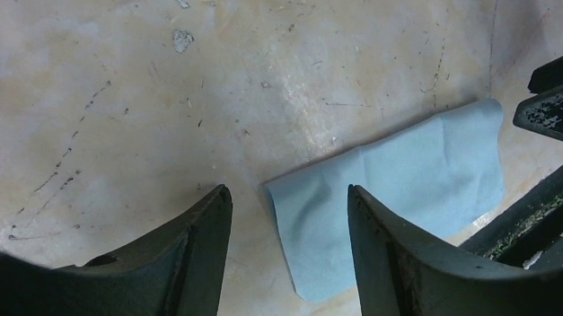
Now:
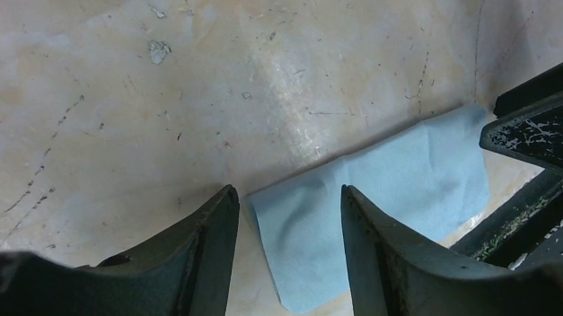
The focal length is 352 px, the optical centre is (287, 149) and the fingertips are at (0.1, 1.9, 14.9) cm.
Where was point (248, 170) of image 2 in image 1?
[265, 158]
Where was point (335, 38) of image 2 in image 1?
[352, 30]
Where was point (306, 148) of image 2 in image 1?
[323, 138]
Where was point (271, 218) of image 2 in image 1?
[287, 206]
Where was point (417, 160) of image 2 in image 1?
[431, 153]
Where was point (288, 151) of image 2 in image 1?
[305, 140]
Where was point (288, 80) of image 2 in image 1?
[306, 71]
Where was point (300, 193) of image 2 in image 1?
[315, 182]
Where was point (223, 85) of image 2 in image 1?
[242, 74]
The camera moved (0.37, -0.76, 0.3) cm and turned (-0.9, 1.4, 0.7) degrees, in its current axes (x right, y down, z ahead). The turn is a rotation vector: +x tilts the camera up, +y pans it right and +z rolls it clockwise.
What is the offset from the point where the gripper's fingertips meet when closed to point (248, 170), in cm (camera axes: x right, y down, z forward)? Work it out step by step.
In image 1: (265, 158)
Lens distortion: small
Without the rotation = (265, 158) rotated by (0.9, -1.4, -0.7) degrees = (256, 153)
Shift in y = 153 - 170 = -17 px
Pixels from centre = 153 - 149 = 4 px
Depth = (focal length * move down - pixels from centre * move ahead) / shift = (352 * (-0.76) - 4 * 0.3) / (-17) = (-267.52 - 1.2) / (-17) = -268.72 / (-17) = 15.8 cm
Right of the camera = (x - centre x) * depth / focal length = (248 - 287) * 15.8 / 352 = -1.8 cm
Down from the camera = (y - centre y) * depth / focal length = (170 - 149) * 15.8 / 352 = 0.9 cm
From the fingertips = (right, down, depth) - fingertips = (-1.8, 0.9, 15.8) - (0.1, 1.9, 14.9) = (-1.9, -1.0, 0.9) cm
Would closing now pinch that exact spot? maybe
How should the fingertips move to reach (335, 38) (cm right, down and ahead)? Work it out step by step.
In image 1: (352, 30)
Lens distortion: small
Without the rotation = (352, 30) rotated by (0.9, -1.4, -0.7) degrees = (342, 24)
Shift in y = 24 - 38 = -14 px
Pixels from centre = 24 - 149 = -125 px
Depth = (focal length * move down - pixels from centre * move ahead) / shift = (352 * (-0.76) - (-125) * 0.3) / (-14) = (-267.52 - (-37.5)) / (-14) = -230.02 / (-14) = 16.4 cm
Right of the camera = (x - centre x) * depth / focal length = (335 - 287) * 16.4 / 352 = 2.2 cm
Down from the camera = (y - centre y) * depth / focal length = (38 - 149) * 16.4 / 352 = -5.2 cm
From the fingertips = (right, down, depth) - fingertips = (2.2, -5.2, 16.4) - (0.1, 1.9, 14.9) = (2.1, -7.1, 1.5) cm
Would closing now pinch that exact spot? no
